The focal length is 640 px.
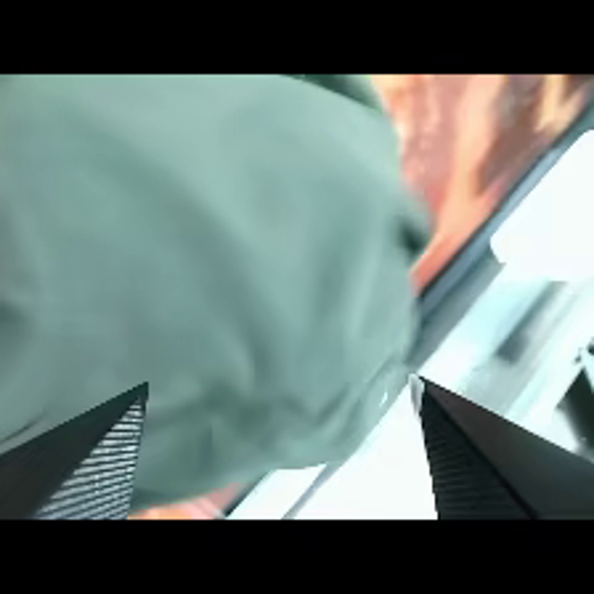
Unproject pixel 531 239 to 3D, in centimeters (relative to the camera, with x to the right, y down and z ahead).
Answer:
(20.2, -5.3, 50.5)

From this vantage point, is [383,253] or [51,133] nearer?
[51,133]

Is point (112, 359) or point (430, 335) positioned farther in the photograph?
point (430, 335)

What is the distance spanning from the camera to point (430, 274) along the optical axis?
0.476 metres

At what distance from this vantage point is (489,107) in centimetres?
49.2

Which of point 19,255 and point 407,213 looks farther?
point 407,213

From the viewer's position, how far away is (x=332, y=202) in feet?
1.307

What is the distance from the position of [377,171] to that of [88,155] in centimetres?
19.3

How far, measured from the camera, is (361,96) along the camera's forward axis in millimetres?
405

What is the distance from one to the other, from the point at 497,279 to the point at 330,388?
0.171m

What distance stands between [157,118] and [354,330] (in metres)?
0.182

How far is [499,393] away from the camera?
1.626 feet

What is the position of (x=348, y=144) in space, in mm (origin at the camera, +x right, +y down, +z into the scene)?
(45, -103, 401)

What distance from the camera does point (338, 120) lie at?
1.292 ft

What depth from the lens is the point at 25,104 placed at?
28.8 centimetres

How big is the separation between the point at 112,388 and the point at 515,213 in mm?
353

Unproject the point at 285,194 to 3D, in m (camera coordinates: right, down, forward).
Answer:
(0.005, -0.067, 0.377)

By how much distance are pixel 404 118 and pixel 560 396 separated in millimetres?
260

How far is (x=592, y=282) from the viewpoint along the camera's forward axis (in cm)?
54.5

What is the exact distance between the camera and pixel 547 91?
1.736 feet

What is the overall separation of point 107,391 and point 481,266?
12.01 inches
